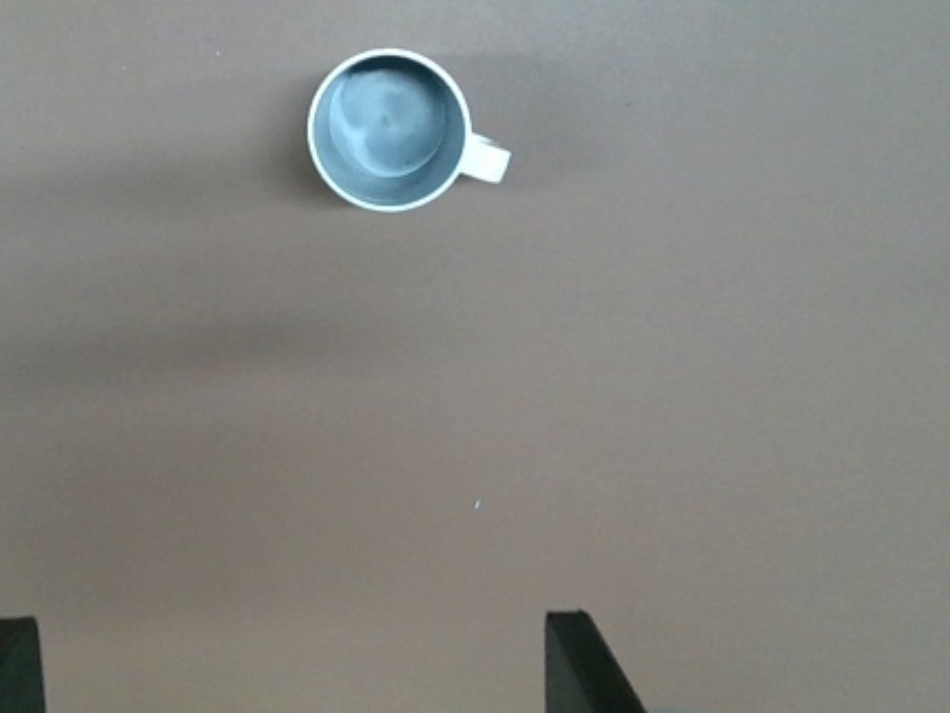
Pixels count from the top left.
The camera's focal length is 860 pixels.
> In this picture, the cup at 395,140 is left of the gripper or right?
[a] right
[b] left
[a]
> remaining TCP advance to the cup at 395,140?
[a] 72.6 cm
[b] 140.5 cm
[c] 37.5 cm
[c]
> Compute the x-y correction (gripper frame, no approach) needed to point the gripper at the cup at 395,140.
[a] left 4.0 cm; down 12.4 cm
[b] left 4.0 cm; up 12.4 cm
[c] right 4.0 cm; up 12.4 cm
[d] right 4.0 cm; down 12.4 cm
[c]
